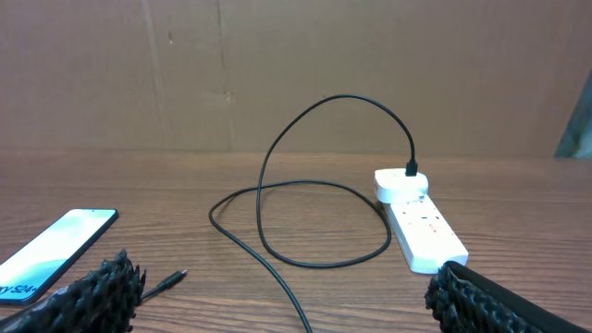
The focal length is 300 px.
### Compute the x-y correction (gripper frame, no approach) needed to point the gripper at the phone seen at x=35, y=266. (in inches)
Aligning the claw with the phone seen at x=35, y=266 in the gripper's own frame takes 11.5 in left and 6.8 in down.

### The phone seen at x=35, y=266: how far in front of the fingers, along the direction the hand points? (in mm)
The forward distance from the fingertips along the approach axis to the phone seen at x=35, y=266 is 184 mm.

